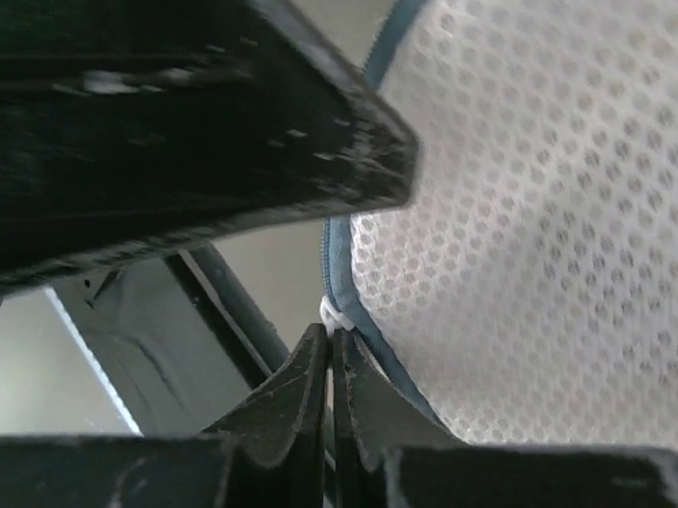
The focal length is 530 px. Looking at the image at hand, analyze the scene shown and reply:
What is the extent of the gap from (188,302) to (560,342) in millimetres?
239

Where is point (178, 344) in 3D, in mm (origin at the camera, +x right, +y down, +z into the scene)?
(-100, 57, 334)

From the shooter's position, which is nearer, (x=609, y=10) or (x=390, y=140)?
(x=390, y=140)

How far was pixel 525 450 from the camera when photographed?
0.03 metres

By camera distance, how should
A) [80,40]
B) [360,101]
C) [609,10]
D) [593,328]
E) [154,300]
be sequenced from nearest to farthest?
1. [80,40]
2. [360,101]
3. [609,10]
4. [593,328]
5. [154,300]

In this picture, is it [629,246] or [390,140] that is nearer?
[390,140]

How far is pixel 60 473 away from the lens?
1.25 inches

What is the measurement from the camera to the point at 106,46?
66 millimetres

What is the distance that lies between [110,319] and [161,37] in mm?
335

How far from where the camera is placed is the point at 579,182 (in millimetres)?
122

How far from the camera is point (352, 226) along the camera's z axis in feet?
0.44

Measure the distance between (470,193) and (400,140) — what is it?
0.04 meters

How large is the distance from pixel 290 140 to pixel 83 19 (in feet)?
0.10

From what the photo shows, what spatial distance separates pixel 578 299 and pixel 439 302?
34 mm

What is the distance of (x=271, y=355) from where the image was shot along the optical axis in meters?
0.30

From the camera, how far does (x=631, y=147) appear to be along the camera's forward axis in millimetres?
117

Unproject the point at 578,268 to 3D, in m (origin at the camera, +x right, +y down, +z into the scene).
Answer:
(0.058, 0.003, 0.127)

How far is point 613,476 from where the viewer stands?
32 mm

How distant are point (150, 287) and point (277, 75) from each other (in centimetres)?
28.8

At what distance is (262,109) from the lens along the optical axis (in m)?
0.08

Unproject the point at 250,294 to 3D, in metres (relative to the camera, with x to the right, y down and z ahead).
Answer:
(-0.049, 0.022, 0.295)

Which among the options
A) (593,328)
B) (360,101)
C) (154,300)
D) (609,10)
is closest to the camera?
(360,101)

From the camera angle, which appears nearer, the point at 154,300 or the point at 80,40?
the point at 80,40
